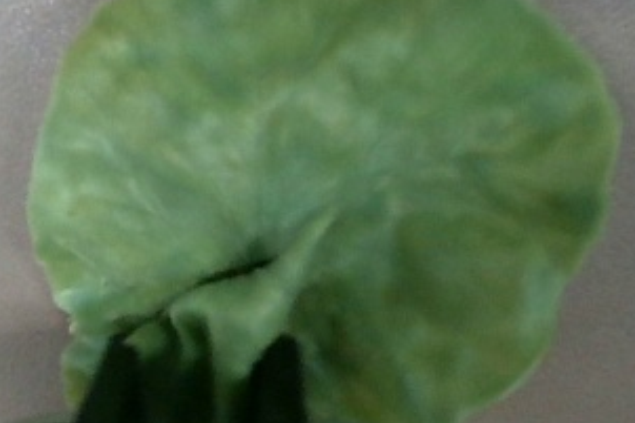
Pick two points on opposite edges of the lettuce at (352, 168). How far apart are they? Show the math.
Real span ≈ 10.6 cm
Edges: (63, 364), (558, 30)
Span in pixels = √((558 − 63)² + (364 − 30)²) = 597 px
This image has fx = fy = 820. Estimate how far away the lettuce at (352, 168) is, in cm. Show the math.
Depth = focal length × real span ÷ span in pixels = 820 × 10.6 ÷ 597 = 14.6 cm
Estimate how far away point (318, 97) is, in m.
0.136
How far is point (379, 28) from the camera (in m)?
0.135
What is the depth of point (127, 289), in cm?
14.2
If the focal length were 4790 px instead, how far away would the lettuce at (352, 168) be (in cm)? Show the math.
Depth = focal length × real span ÷ span in pixels = 4790 × 10.6 ÷ 597 = 85.0 cm
